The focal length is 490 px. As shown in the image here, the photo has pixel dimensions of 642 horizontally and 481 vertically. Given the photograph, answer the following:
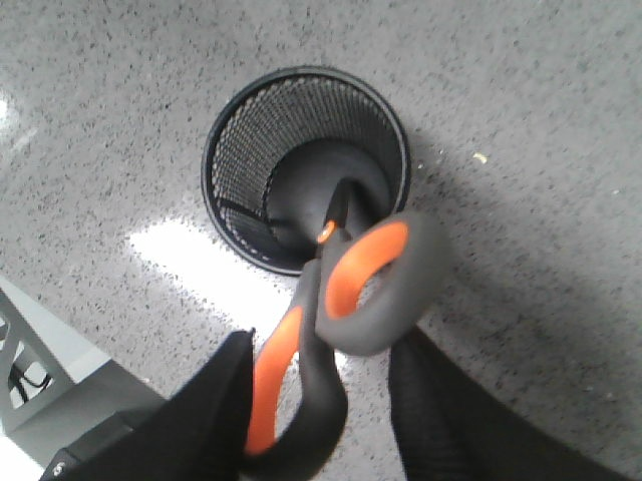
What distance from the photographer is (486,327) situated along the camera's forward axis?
0.939ft

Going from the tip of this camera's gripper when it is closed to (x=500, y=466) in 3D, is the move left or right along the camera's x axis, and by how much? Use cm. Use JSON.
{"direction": "right", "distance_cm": 2.1}

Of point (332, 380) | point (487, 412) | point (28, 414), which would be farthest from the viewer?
point (28, 414)

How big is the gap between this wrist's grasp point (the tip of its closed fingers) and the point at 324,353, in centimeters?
1.1

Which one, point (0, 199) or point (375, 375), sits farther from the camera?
point (0, 199)

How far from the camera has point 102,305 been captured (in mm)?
313

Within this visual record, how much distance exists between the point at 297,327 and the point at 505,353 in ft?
0.66

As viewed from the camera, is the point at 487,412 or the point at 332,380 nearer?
the point at 487,412

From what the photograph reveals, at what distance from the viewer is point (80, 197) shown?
323mm

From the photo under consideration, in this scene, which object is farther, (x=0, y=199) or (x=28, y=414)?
(x=28, y=414)

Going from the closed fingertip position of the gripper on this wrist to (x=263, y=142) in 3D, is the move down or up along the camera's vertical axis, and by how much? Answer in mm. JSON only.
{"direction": "up", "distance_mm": 79}

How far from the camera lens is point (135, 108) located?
0.32 meters

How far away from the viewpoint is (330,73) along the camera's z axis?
212mm

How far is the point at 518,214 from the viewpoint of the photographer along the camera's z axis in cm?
29.0

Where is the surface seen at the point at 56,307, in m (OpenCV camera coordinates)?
(-0.171, 0.049, 0.317)

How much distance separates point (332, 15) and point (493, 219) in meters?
0.16

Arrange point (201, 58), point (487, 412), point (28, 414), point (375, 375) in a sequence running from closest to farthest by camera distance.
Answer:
point (487, 412) → point (375, 375) → point (201, 58) → point (28, 414)

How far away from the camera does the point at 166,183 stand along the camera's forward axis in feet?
1.04

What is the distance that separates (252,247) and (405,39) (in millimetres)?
176

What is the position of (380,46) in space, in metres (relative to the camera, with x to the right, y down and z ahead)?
(0.035, -0.115, 0.310)

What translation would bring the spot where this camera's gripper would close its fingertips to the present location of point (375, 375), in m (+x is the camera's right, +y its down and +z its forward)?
(0.029, 0.054, 0.174)

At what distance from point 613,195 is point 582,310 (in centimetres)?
6.8

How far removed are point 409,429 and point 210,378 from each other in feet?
0.13

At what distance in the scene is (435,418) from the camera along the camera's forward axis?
0.260 ft

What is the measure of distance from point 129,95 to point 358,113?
0.549 feet

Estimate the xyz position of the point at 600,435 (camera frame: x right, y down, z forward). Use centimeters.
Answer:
(15.2, 11.4, 27.4)

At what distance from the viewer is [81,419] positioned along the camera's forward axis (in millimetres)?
546
